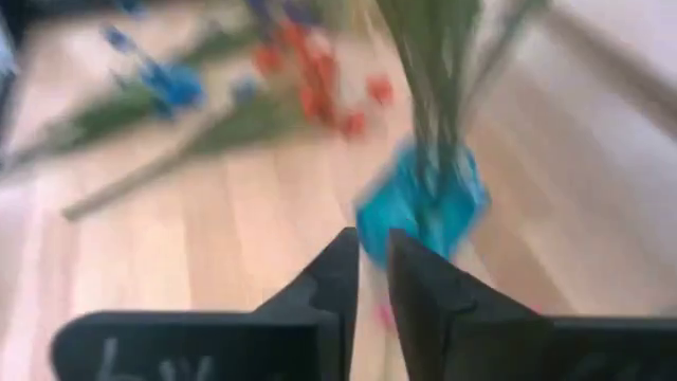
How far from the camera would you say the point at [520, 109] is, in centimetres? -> I'd say 39.2 cm.
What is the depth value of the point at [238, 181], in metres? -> The camera is 0.340 m from the point at [238, 181].
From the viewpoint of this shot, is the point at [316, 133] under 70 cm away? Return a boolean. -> True
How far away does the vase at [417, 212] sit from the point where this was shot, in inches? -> 7.8 in from the camera.
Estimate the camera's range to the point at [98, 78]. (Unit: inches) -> 17.0 in, roughly.
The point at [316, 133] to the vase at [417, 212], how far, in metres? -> Straight line: 0.202 m.
